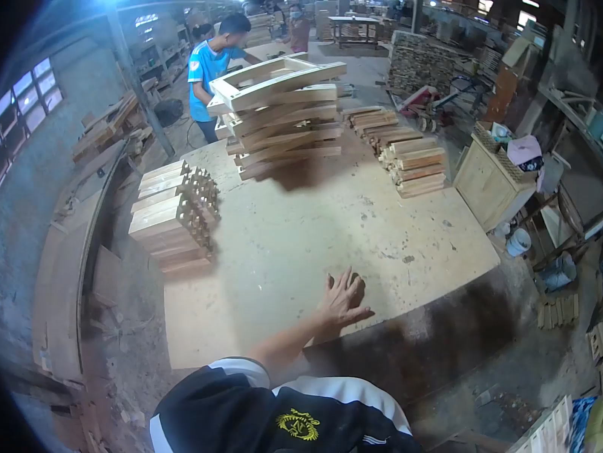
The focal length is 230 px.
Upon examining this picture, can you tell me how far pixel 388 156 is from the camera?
84.7 centimetres

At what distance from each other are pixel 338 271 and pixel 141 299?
6.033 ft

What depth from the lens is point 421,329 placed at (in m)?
1.224

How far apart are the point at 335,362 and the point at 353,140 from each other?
1.192 meters

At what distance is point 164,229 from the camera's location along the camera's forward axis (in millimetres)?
637

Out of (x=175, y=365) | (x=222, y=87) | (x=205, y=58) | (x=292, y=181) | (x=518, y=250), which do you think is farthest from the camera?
(x=518, y=250)

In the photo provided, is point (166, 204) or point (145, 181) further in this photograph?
point (145, 181)

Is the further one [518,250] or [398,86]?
[398,86]

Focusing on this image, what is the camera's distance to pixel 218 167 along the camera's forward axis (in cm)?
101.3

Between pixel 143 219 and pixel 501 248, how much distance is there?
2.328m

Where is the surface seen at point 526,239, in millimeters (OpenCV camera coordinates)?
(1846, 98, 1235)

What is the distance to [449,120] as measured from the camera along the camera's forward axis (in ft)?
7.569

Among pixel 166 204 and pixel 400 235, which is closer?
pixel 166 204

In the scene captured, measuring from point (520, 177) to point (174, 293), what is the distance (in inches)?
78.07

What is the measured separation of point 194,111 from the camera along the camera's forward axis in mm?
1375

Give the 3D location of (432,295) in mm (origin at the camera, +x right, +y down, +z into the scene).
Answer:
(402, 214, 614)

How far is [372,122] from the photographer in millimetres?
972

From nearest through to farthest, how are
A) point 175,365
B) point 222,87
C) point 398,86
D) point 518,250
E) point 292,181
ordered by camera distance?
point 175,365
point 222,87
point 292,181
point 518,250
point 398,86

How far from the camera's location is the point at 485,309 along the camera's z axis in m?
1.156

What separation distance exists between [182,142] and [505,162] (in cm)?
327.5

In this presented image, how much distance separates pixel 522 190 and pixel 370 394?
1651 millimetres

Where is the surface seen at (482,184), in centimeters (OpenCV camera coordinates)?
(141.4, -34.4, 139.4)

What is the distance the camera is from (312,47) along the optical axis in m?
3.872
